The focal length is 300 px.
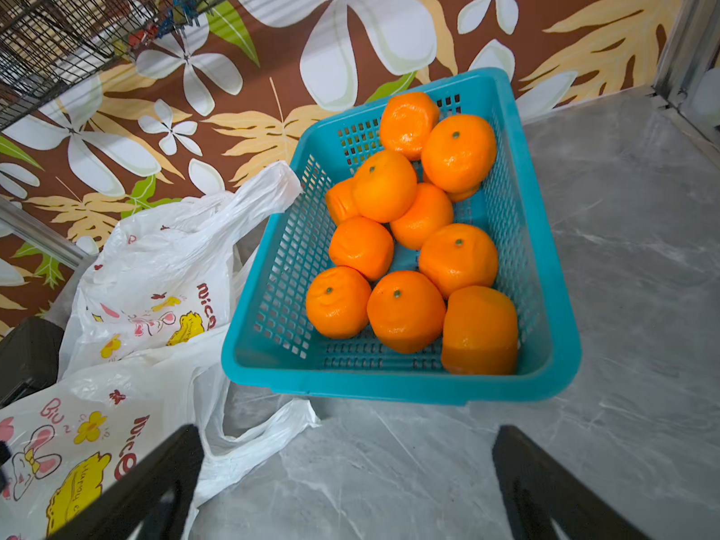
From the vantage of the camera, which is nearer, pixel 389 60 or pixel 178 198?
pixel 389 60

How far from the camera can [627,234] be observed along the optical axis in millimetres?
309

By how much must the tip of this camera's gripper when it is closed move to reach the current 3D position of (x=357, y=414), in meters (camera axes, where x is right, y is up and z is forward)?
(0.001, -0.082, 0.204)

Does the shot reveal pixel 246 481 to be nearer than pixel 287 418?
No

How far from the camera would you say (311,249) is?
1.253ft

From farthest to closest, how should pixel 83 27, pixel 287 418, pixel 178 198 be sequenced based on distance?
1. pixel 178 198
2. pixel 83 27
3. pixel 287 418

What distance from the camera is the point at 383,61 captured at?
41.6 cm

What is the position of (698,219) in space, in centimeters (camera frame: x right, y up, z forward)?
(31.1, 4.4, 29.5)

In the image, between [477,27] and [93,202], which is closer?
[477,27]

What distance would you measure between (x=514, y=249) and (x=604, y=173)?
0.652 feet

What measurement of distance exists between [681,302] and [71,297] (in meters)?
0.978

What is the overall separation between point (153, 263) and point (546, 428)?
451mm

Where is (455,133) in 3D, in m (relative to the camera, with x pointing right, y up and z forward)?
(0.097, 0.129, 0.313)

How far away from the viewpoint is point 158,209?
1.806 feet

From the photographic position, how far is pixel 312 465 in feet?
0.941

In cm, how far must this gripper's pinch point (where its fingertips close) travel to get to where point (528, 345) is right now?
17.1

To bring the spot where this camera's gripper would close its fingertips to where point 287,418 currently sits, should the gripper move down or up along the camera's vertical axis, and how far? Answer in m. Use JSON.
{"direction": "down", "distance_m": 0.075}

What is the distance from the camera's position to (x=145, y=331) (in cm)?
45.9

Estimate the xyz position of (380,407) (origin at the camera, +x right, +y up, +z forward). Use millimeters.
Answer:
(19, -125, 296)

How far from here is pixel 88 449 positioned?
33.4 cm

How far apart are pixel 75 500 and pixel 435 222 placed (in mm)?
468

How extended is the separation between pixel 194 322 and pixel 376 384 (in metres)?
0.337

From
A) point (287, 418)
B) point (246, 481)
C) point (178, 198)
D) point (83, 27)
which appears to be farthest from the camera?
point (178, 198)

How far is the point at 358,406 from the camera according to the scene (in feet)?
0.992

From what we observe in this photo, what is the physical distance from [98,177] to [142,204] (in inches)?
3.28

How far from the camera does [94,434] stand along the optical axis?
347 mm

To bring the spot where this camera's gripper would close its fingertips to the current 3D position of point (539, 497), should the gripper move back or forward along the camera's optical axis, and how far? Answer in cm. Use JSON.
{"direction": "back", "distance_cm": 1.8}
